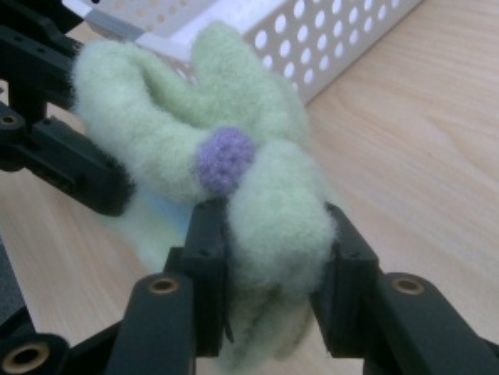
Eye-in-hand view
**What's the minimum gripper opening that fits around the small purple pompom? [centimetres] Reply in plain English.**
Measured across, the small purple pompom comes to 1.7 centimeters.

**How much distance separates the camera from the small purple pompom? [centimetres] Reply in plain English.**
The distance from the camera to the small purple pompom is 9.1 centimeters.

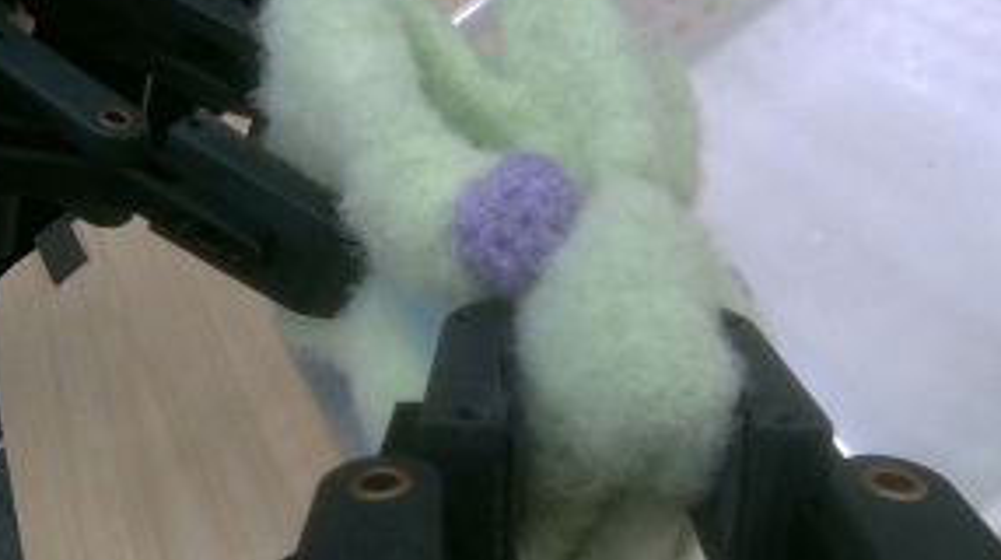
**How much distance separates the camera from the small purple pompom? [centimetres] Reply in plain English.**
The distance from the camera to the small purple pompom is 9.4 centimeters.

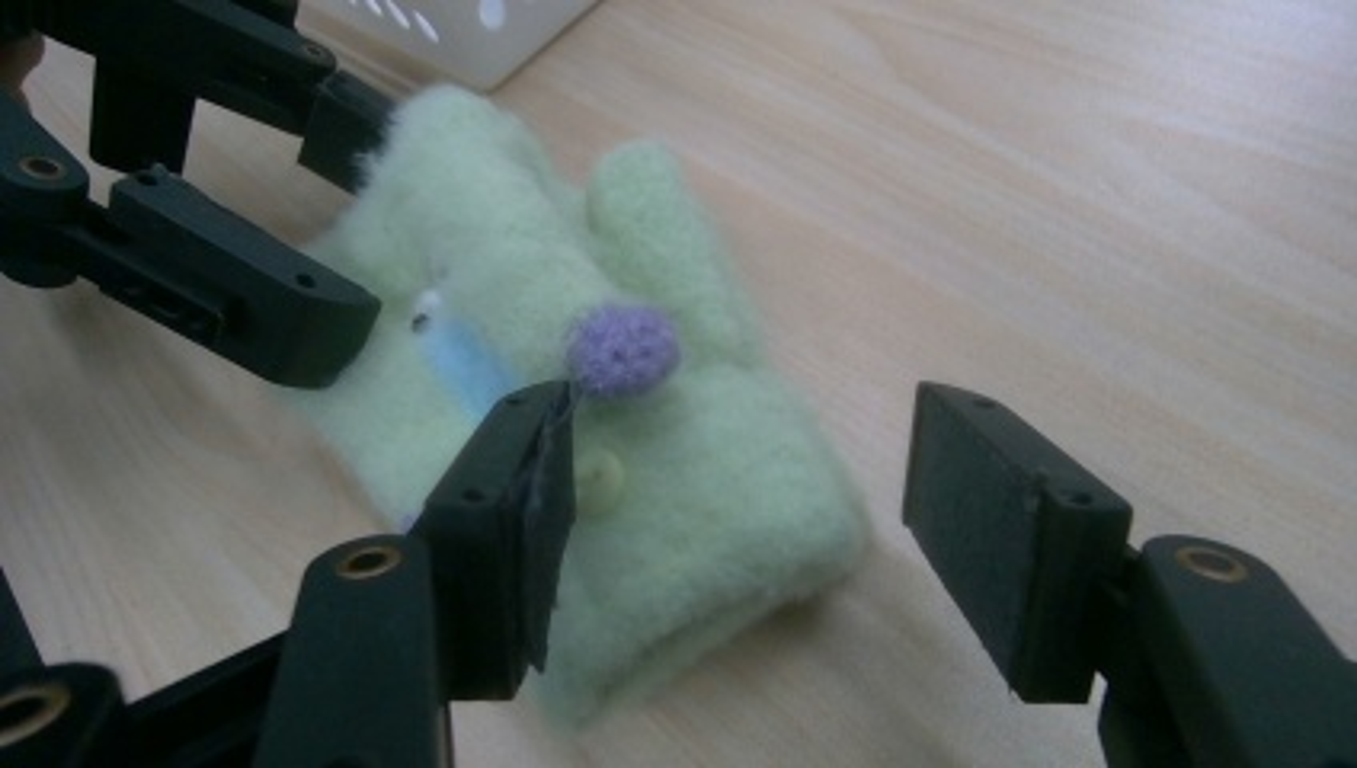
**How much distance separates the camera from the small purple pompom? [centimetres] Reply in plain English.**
The distance from the camera to the small purple pompom is 10.4 centimeters.

